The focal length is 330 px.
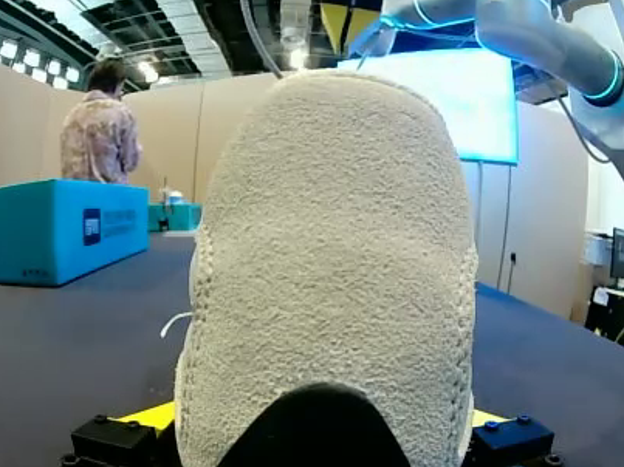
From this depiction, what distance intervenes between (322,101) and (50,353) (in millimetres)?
241

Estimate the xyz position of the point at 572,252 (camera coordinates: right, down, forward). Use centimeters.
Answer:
(216.1, 7.5, 209.9)

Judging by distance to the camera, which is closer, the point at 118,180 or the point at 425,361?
the point at 425,361

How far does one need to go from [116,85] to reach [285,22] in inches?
132.06

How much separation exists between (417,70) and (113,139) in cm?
157.2

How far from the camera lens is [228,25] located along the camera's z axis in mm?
3942

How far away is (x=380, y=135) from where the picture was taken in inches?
2.51

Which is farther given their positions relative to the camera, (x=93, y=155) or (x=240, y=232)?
(x=93, y=155)

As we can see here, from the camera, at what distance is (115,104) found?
118.7 centimetres

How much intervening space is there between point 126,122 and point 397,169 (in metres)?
1.51

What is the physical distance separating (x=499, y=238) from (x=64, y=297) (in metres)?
2.52

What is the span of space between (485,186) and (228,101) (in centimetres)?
198.6

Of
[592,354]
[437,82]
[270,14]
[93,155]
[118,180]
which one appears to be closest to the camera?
[592,354]

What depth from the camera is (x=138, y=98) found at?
232.7cm

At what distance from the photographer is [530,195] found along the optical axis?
210.8cm

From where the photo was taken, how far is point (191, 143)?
232.2 cm

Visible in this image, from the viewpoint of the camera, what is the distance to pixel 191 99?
2301mm

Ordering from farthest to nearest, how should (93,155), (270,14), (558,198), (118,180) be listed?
(270,14), (558,198), (118,180), (93,155)

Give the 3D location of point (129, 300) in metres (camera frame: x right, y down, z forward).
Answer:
(-0.197, 0.067, 0.309)

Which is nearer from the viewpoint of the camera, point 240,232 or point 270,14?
point 240,232

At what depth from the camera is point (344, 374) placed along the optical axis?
0.171ft

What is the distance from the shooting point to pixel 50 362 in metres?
0.16

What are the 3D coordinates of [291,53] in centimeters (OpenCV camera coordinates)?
(-28.7, -260.8, 419.8)
